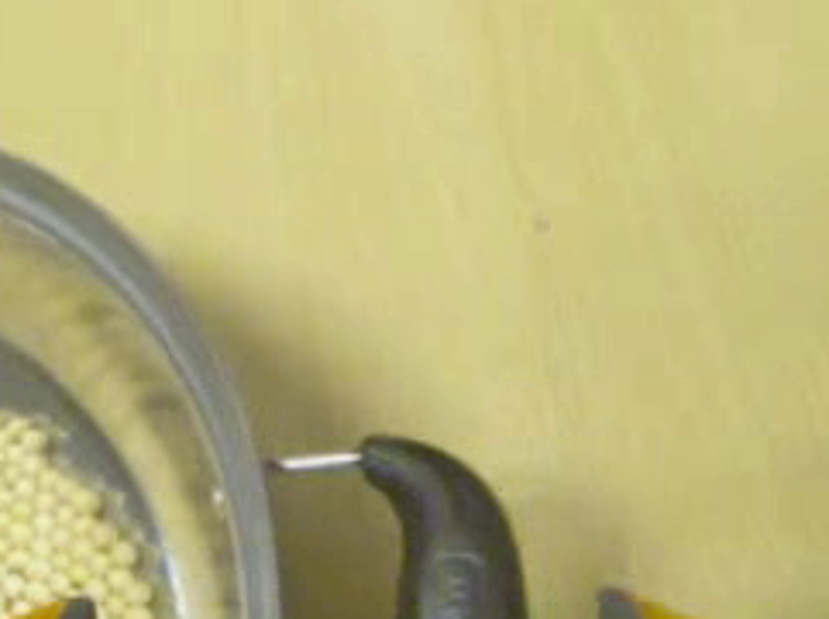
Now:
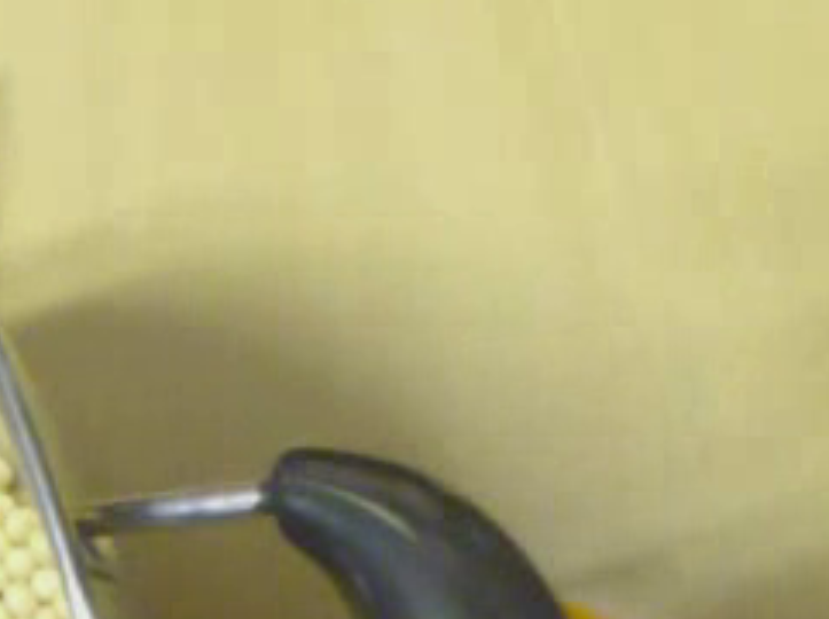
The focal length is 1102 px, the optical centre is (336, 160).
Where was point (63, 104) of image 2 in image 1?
out of view
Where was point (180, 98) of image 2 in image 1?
out of view
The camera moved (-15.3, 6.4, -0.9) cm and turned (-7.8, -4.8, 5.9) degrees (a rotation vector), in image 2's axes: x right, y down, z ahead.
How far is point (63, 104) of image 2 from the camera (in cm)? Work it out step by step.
In image 1: out of view, so can't triangulate
Depth ≈ 38.3 cm
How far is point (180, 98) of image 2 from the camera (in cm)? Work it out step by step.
In image 1: out of view, so can't triangulate
Depth ≈ 36.9 cm
